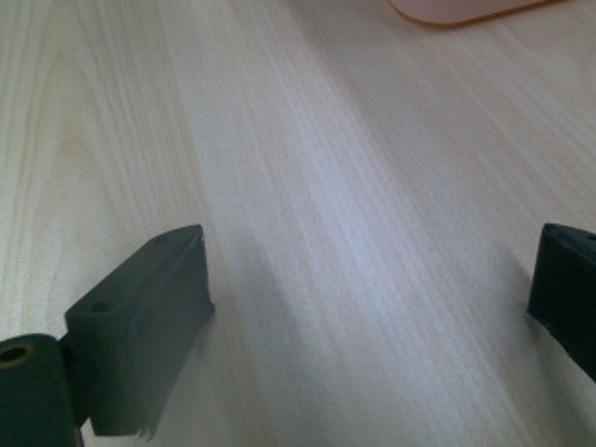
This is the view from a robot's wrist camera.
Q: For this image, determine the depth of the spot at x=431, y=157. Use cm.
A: 12.0cm, roughly.
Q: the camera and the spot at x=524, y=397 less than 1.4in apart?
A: No
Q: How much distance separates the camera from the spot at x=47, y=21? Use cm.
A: Estimated at 17.0cm.
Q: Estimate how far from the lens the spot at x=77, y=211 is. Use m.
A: About 0.122m.
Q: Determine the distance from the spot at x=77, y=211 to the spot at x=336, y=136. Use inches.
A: They're about 3.1in apart.
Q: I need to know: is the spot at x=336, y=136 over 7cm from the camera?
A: Yes
